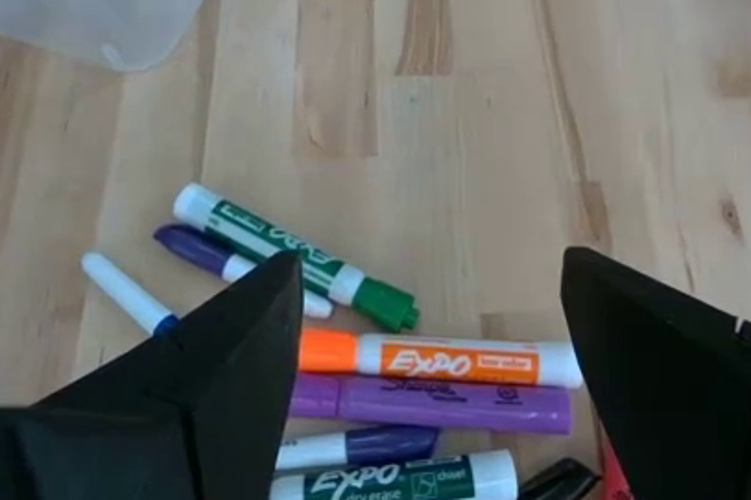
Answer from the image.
[request] Seen from the wrist camera, should the robot steer its gripper left or right to approach the orange-capped white-barrelled marker at pixel (526, 364)?
[reply] right
[request] Suppose the picture is rotated 270 degrees counterclockwise. Is the orange-capped white-barrelled marker at pixel (526, 364) then in the top or bottom half?
[reply] bottom
